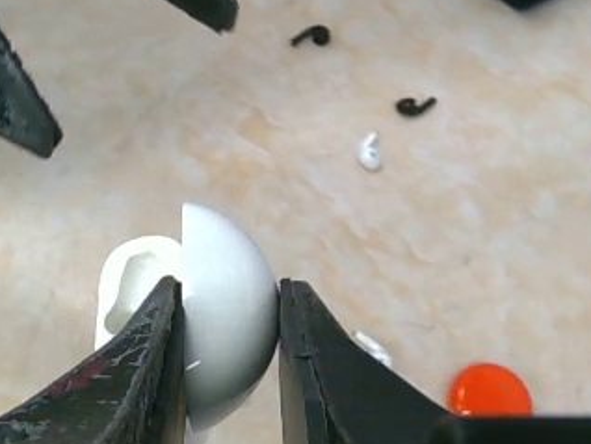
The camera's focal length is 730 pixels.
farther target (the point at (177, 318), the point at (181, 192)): The point at (181, 192)
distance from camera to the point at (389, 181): 0.526 metres
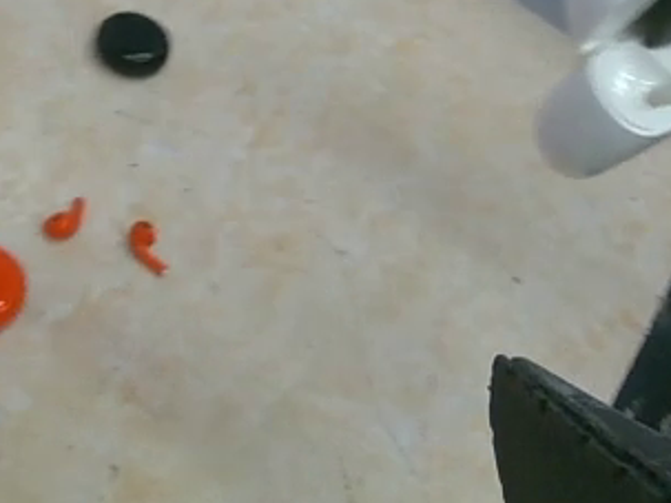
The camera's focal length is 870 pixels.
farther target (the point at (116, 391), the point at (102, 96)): The point at (102, 96)
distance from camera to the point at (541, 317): 0.551 metres
